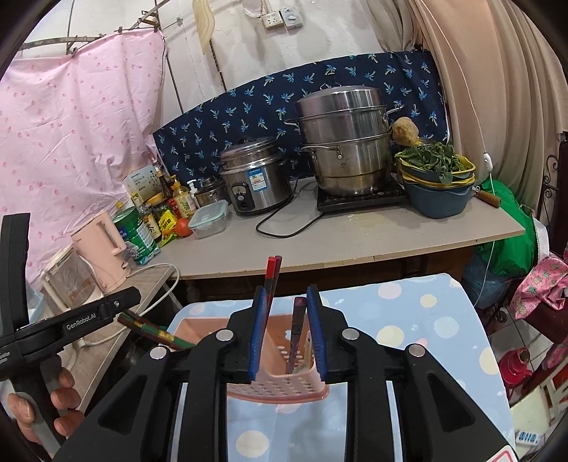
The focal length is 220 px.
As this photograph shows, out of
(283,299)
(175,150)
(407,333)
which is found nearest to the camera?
(407,333)

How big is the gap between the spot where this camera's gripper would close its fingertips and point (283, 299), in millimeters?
350

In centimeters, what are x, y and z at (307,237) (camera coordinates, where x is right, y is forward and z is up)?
(6.0, 59.0, 0.4)

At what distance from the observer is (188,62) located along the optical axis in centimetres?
80.8

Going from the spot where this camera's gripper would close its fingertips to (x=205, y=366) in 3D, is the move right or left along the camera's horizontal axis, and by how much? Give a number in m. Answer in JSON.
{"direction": "left", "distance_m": 0.028}

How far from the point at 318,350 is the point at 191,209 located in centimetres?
99.7

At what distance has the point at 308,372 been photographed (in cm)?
20.8

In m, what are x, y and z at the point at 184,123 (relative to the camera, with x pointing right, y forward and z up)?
(-0.509, 0.912, 0.576)

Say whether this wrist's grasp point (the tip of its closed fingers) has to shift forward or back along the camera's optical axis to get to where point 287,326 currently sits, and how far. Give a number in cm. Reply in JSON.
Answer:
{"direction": "forward", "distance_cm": 12.1}

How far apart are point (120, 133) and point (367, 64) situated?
44.98 inches

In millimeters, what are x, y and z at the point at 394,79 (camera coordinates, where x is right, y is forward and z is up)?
(455, 654, 666)

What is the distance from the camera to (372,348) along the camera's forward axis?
0.07 metres

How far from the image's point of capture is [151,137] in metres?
0.95

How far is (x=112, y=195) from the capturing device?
2.476ft

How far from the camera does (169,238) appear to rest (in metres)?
0.83

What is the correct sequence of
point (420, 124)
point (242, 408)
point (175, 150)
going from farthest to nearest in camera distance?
point (175, 150), point (420, 124), point (242, 408)

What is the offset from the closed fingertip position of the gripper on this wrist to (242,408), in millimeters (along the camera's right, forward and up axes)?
(-69, 137, -231)

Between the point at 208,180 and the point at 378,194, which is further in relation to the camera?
the point at 208,180

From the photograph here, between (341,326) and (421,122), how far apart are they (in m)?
0.93

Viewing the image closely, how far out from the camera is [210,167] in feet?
3.48

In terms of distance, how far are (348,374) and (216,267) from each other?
0.56 metres

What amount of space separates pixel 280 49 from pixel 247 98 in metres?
0.32

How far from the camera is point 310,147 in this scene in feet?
1.92

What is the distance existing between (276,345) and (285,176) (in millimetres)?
645

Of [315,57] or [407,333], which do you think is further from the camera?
[315,57]

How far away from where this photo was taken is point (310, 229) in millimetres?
623

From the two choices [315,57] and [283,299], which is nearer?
[283,299]
